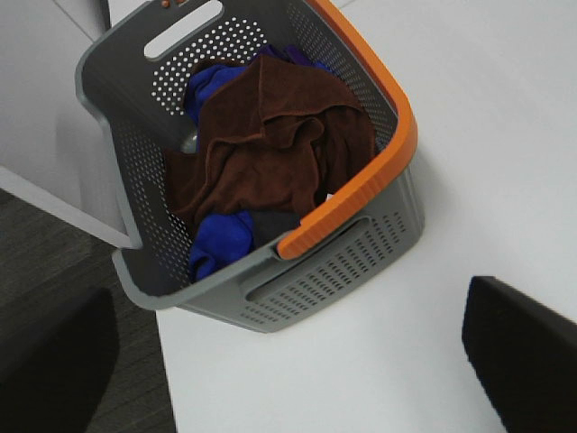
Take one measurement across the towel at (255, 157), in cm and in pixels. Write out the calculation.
Real size: about 23.7 cm
Endpoints: (181, 219), (345, 84)
Size in the image = sqrt((345 - 181)^2 + (219 - 84)^2) = 212 px
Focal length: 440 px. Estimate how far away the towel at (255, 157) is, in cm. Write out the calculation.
Distance = focal length * real size / size in the image = 440 * 23.7 / 212 = 49.2 cm
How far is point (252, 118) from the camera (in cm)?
56.5
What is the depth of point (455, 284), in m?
0.435
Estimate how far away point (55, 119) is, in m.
0.592
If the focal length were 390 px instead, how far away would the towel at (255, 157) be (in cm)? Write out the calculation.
Distance = focal length * real size / size in the image = 390 * 23.7 / 212 = 43.6 cm
